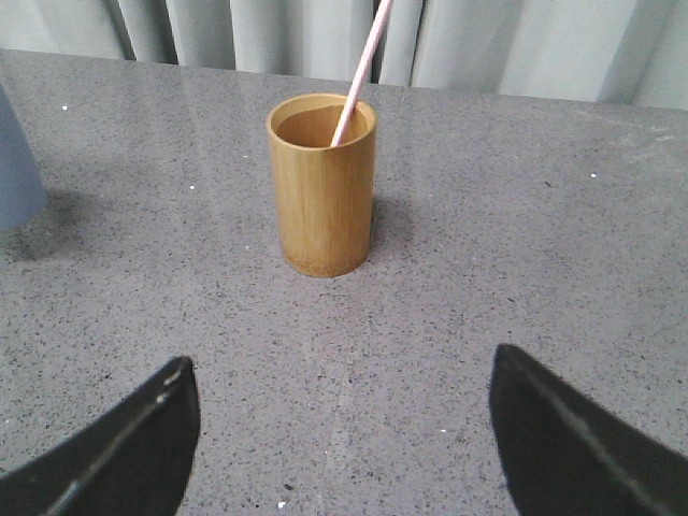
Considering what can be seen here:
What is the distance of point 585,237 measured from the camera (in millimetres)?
489

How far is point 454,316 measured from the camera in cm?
42.0

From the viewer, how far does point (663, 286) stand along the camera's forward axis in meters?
0.445

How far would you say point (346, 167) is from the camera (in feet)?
1.216

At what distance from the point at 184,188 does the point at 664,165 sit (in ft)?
1.670

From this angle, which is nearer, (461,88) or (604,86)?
(604,86)

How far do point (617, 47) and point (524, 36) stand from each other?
11.0 centimetres

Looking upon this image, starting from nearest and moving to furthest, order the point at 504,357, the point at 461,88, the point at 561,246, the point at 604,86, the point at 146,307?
the point at 504,357 < the point at 146,307 < the point at 561,246 < the point at 604,86 < the point at 461,88

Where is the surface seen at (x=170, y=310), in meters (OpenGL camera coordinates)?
(-0.135, -0.051, -0.422)

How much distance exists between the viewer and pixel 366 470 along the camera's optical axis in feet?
1.084

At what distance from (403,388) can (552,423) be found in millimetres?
294

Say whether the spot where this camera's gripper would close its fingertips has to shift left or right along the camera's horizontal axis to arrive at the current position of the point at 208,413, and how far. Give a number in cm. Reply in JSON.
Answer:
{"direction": "left", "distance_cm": 9.2}

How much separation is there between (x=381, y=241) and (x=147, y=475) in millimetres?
401

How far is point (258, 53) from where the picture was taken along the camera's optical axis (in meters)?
0.716

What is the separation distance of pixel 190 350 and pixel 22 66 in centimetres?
56.9

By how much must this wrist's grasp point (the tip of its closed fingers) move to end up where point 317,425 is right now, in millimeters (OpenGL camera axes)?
(-18, -87, -235)

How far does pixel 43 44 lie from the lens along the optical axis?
758 mm

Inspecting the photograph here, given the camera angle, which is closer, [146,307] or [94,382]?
[94,382]

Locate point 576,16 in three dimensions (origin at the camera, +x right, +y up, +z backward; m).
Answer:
(0.278, 0.269, -0.629)

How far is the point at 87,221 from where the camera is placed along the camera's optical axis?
1.637 feet

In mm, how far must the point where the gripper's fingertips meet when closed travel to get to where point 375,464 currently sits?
241

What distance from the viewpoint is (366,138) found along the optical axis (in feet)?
1.211

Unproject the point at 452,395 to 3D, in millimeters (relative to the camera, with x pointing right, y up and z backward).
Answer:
(77, -104, -369)

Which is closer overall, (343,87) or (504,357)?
(504,357)

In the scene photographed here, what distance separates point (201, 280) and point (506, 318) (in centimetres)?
25.1

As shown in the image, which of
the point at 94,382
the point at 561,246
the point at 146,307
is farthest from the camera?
the point at 561,246

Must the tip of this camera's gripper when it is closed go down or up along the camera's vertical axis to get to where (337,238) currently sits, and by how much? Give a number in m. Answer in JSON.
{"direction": "up", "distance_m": 0.038}
